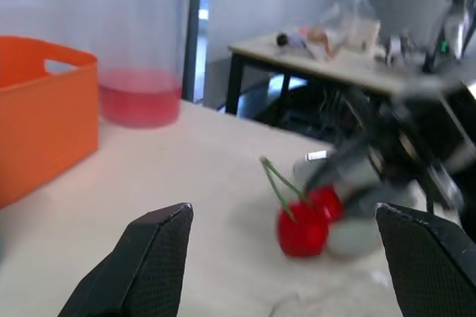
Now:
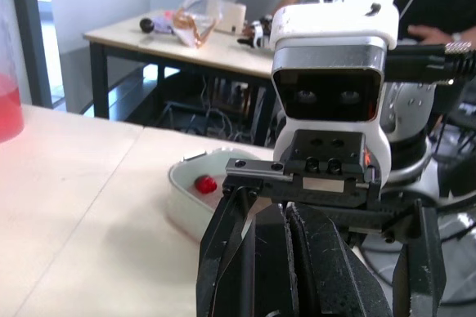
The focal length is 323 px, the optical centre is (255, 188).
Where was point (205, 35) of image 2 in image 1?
[336, 51]
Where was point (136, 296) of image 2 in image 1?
[253, 264]
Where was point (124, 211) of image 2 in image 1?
[250, 194]
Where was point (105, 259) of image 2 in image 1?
[231, 229]
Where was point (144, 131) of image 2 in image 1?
[273, 131]
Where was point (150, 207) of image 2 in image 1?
[272, 195]
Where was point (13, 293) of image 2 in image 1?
hidden
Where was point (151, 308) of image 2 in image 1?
[265, 277]
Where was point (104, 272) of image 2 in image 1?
[229, 239]
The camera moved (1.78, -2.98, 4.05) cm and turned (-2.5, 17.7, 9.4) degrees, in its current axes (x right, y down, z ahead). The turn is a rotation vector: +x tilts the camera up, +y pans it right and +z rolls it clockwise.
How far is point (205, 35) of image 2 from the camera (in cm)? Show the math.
Same point in image 1: (336, 51)
Lens distortion: small
Corrected for the turn = (336, 51) rotated by (2.5, -17.7, -9.4) degrees = (211, 33)
Parallax in x = 211 - 205 = 6 px, too small to triangulate
Depth by eye ≈ 124.2 cm
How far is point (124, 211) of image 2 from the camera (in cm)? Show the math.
Same point in image 1: (250, 194)
Lens distortion: small
Corrected for the turn = (250, 194) rotated by (2.5, -17.7, -9.4) degrees = (147, 189)
Parallax in x = 147 - 124 = 23 px
Pixels from centre = 147 - 255 = -108 px
Depth = (focal length · move right - pixels from centre · move ahead) / parallax = (323 · 1.78 - (-108) · 4.05) / 23 = (574.94 - (-437.4)) / 23 = 1012.34 / 23 = 44.0 cm
